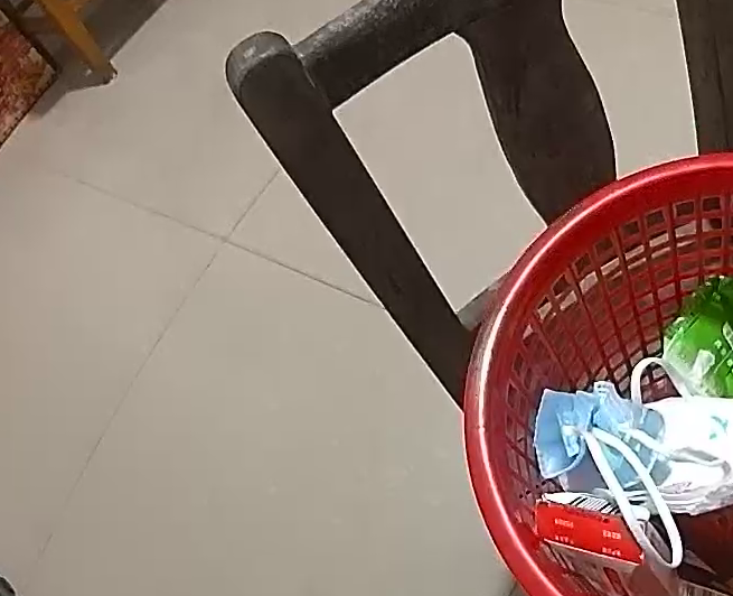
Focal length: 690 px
What distance separates the small carton located at (620, 551) from point (254, 216)? -> 0.868 m
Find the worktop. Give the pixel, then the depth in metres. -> No worktop in view, so I can't say.
Estimate the distance that separates point (376, 374) and point (87, 224). -> 0.714 m
In this image, is point (626, 365) over 0.2 m away from the camera? Answer yes or no. -> Yes
